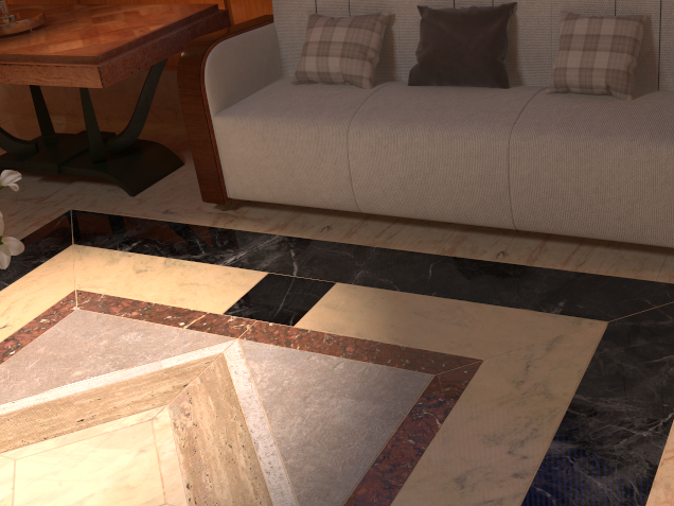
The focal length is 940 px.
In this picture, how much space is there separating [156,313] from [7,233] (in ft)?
3.17

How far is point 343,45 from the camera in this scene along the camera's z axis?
3.05 meters

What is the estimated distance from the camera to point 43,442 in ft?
7.50

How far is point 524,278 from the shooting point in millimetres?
2623

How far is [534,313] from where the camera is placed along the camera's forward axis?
96.7 inches

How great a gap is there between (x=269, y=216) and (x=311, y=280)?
1.68ft

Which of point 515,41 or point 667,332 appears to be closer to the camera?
point 667,332

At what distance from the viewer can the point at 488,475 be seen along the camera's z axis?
6.38 feet

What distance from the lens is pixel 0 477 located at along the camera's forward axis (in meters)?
2.20

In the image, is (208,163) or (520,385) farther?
(208,163)

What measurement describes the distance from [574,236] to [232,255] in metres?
1.08

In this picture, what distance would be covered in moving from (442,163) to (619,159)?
53cm

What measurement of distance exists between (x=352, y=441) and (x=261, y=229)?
119 cm

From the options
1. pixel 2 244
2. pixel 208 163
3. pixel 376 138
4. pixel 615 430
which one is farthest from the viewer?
pixel 208 163

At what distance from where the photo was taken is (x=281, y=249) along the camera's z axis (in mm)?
3003

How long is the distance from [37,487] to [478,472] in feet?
3.18

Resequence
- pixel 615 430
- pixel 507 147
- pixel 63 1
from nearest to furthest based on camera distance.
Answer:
pixel 615 430 → pixel 507 147 → pixel 63 1

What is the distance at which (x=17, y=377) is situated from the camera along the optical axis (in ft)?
8.42

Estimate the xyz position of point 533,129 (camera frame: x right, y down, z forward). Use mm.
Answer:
(554, -346, 2603)

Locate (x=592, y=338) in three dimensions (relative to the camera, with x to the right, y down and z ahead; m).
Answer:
(0.64, 0.21, 2.31)

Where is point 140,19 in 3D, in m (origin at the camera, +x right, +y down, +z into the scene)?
(-0.73, -0.87, 3.50)

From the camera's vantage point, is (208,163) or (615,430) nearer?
(615,430)

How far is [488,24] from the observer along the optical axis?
2.86 meters
